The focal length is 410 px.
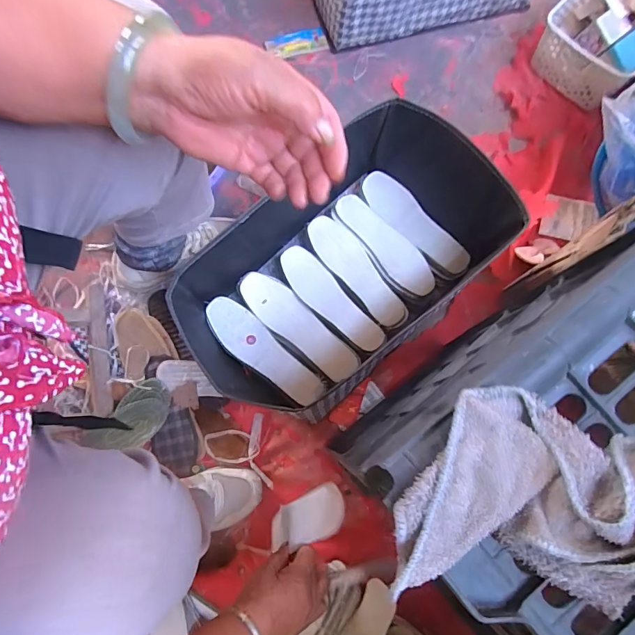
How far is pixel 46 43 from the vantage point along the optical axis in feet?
0.819

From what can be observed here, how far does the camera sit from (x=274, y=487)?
65.5cm

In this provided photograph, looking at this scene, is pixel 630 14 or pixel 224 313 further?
pixel 630 14

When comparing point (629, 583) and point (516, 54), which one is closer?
point (629, 583)

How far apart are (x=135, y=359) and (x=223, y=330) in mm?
154

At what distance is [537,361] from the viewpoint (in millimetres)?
249

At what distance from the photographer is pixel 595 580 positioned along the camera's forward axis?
22.1 cm

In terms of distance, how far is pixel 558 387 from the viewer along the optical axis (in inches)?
10.12

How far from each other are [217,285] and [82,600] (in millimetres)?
488

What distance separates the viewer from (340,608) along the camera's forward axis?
572mm

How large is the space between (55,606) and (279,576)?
0.281 meters

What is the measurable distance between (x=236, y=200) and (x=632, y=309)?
0.677 meters

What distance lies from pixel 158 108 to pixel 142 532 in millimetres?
263

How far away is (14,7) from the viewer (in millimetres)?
244

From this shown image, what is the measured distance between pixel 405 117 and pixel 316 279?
276 millimetres

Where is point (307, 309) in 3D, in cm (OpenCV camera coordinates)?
(-1.9, -1.0, 69.7)

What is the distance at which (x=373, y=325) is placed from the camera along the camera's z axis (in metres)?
0.695

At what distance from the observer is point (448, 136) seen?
0.656 meters

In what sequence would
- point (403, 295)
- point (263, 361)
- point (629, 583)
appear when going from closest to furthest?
1. point (629, 583)
2. point (263, 361)
3. point (403, 295)

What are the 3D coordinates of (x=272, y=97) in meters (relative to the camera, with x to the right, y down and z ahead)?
(-0.027, -0.127, 0.254)

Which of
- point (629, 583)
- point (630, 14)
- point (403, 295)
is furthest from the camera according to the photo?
point (630, 14)

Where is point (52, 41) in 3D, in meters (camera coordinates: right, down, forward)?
(-0.154, -0.158, 0.250)

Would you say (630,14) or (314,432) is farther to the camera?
(630,14)
